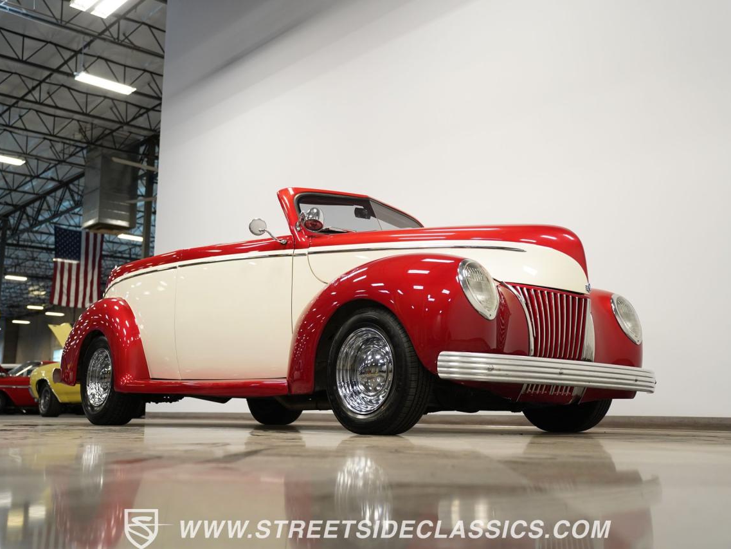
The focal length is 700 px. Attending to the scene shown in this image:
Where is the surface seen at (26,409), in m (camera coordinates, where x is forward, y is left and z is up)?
(14.95, 7.24, -2.88)

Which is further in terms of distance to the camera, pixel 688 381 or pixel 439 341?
pixel 688 381

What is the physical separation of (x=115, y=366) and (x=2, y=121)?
17989mm

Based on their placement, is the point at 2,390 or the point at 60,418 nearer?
the point at 60,418

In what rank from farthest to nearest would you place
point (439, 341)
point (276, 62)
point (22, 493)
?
point (276, 62) > point (439, 341) > point (22, 493)

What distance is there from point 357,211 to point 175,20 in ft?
25.2

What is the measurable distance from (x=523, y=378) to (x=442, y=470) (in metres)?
1.42

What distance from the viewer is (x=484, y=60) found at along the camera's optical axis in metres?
6.56

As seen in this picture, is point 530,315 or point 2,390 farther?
point 2,390

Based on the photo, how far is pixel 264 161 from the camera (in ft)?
29.1

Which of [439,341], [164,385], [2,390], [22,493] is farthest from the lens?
[2,390]

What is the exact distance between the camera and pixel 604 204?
558 cm

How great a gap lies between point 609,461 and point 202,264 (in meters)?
3.29

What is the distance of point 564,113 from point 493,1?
4.73 feet

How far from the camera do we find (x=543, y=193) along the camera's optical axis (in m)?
5.96

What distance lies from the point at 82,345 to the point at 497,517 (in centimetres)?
492

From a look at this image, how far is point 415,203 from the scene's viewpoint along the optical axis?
22.8ft

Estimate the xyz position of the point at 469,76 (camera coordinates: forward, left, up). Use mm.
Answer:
(6665, -986, 1886)

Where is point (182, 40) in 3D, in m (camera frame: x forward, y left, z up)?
(10.87, 2.83, 3.62)

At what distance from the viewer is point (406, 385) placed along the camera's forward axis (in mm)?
3132

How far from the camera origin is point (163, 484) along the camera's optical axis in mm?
1559

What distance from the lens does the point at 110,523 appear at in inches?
44.5

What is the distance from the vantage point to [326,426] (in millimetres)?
5286
